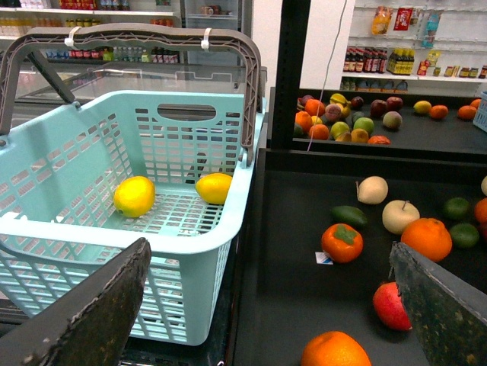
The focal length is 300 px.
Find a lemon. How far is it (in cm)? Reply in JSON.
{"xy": [134, 197], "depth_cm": 49.1}
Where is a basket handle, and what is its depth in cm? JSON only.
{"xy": [114, 34], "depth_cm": 31.2}
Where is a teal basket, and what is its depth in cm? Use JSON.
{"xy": [65, 160], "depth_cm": 41.2}
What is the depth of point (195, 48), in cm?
30.1
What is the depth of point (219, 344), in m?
0.36
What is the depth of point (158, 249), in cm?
20.2
